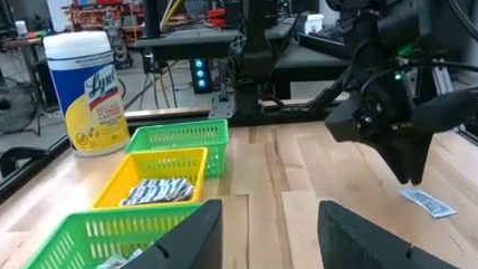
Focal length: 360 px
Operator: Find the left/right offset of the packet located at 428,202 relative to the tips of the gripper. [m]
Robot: right 0.240 m
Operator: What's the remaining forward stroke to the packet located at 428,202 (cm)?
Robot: ~33.3 cm
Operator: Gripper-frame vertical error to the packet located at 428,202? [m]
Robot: down 0.171 m
